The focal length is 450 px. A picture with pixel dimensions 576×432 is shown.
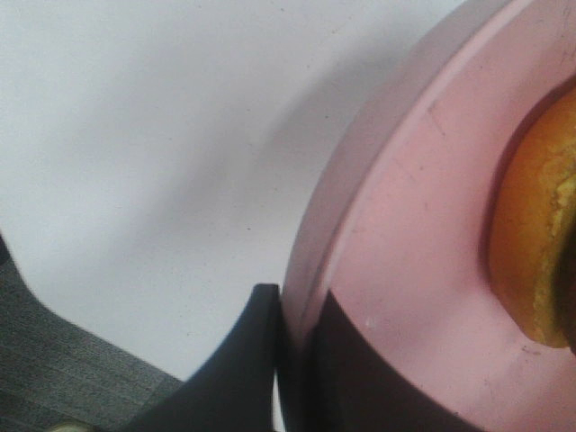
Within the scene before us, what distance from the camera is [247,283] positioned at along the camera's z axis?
249mm

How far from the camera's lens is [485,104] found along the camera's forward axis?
116 mm

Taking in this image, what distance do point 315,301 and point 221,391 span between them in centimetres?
2.7

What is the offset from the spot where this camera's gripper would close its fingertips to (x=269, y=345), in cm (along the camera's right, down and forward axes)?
(-0.4, -0.4, -3.5)

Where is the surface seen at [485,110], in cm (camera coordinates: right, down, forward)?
(5.1, -2.3, 11.7)

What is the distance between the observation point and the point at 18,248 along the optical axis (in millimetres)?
194

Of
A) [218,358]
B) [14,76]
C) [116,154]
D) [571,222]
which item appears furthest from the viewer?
[116,154]

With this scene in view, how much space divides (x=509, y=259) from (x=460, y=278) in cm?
1.5

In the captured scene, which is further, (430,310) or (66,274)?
(66,274)

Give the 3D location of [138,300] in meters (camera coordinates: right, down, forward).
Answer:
(-0.074, 0.050, 0.223)

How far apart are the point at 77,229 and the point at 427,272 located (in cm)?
15.3

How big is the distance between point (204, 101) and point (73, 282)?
10.3 centimetres

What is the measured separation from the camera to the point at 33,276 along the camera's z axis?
0.200m

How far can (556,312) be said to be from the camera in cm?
13.1

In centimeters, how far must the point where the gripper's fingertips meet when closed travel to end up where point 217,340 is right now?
14.2

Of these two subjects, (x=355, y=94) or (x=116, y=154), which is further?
(x=355, y=94)

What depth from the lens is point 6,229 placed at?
0.626 ft

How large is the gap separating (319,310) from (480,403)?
0.089m

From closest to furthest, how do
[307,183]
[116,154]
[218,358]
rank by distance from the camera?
[218,358], [116,154], [307,183]

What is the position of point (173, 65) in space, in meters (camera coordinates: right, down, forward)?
(-0.052, -0.060, 0.204)

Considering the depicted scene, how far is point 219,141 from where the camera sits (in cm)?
22.2

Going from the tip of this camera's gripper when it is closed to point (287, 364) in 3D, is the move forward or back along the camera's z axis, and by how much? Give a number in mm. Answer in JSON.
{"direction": "back", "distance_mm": 27}

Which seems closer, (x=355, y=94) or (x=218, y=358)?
(x=218, y=358)

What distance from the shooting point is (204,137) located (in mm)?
218

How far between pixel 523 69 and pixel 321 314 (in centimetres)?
8.1

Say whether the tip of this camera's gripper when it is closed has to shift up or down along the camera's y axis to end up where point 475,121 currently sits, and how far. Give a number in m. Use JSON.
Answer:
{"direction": "up", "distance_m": 0.051}

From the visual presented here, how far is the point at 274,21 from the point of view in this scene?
0.220 metres
